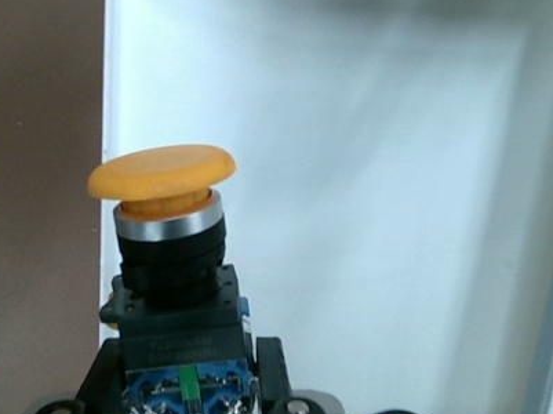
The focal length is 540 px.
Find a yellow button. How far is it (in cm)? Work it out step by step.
Location: (160, 182)
Edge pixels: (93, 194), (233, 170)
Span in pixels = sqrt((233 - 93)^2 + (194 - 170)^2) = 142 px
True span: about 4.0 cm
Distance from the camera = focal length * true span / span in pixels = 540 * 4.0 / 142 = 15.2 cm
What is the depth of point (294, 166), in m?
0.256
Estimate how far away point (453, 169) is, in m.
0.252
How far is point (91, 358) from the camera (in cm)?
50.6
